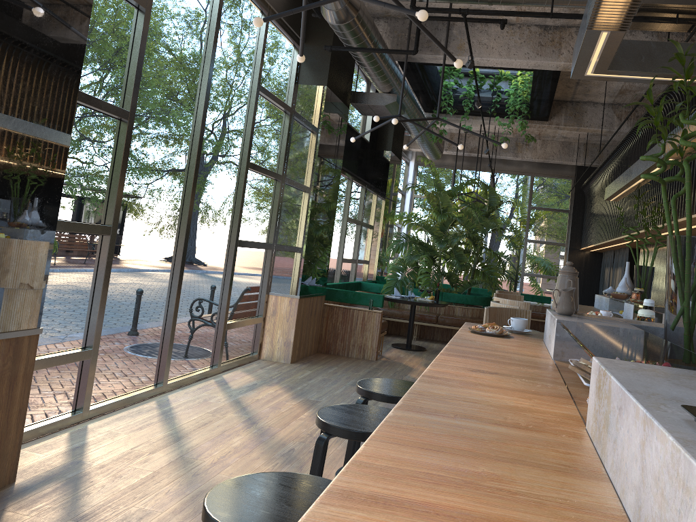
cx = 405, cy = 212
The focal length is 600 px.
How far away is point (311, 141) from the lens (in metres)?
7.15

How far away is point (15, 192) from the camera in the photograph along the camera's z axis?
2.89m

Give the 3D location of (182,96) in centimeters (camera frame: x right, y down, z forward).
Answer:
(-184, -96, 498)

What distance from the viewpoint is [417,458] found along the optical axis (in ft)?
3.13

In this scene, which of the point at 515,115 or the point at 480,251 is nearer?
the point at 515,115

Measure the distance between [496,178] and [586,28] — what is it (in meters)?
12.7

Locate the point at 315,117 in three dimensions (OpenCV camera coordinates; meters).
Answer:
(-1.07, -1.13, 7.16)

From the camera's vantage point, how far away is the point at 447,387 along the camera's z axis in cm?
152

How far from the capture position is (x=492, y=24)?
766 cm

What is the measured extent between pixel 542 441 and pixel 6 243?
109 inches

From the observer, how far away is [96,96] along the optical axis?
3.99 metres

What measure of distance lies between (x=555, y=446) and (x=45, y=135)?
295cm

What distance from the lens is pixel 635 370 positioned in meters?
1.15

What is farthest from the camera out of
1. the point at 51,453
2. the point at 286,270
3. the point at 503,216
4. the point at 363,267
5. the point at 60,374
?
the point at 503,216

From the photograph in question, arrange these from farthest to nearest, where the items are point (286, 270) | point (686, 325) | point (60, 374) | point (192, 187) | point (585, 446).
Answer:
point (286, 270)
point (192, 187)
point (60, 374)
point (686, 325)
point (585, 446)

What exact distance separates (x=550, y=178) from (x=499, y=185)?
49.0 inches

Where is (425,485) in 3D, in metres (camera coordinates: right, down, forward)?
(0.03, 0.38, 0.84)

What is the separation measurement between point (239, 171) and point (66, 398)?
2752mm

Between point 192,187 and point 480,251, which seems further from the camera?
point 480,251

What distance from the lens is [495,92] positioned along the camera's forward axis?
10525 millimetres

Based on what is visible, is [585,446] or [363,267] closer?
[585,446]

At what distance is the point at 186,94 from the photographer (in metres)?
5.04

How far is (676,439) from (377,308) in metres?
9.68
